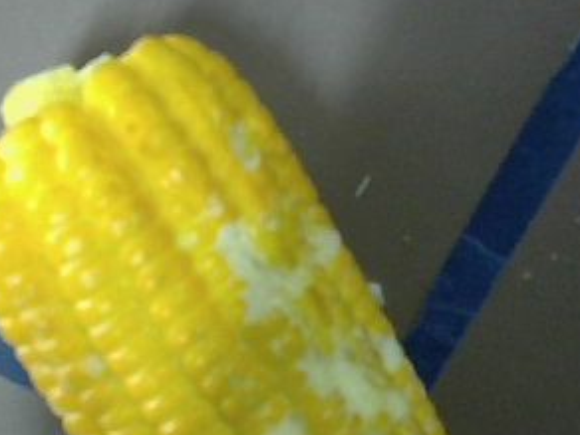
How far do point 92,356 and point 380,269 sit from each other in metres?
0.064

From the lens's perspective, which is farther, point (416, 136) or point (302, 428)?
point (416, 136)

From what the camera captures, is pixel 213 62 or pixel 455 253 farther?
pixel 455 253

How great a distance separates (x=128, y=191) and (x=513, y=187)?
0.077m

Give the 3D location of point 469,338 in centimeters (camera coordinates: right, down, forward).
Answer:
(3.3, 2.3, 17.2)

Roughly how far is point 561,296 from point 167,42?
0.087 meters

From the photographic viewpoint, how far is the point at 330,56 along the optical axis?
0.162 meters

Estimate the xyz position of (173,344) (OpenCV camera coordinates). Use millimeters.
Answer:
(-15, 17, 121)

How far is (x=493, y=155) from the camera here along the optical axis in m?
0.166

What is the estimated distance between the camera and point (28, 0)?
161 mm

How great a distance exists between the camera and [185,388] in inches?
4.82

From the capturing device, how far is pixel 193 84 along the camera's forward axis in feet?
0.415

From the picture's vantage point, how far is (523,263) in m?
0.169

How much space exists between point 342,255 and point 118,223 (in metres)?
0.037

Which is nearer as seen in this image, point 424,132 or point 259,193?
point 259,193

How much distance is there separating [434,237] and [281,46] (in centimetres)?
4.4

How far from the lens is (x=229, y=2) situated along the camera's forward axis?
16.1cm

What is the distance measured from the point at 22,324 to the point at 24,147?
25mm

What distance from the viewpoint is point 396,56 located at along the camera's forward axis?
162 millimetres

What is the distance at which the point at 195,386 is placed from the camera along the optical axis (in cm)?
12.2

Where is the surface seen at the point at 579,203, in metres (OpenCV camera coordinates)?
(0.052, -0.003, 0.167)
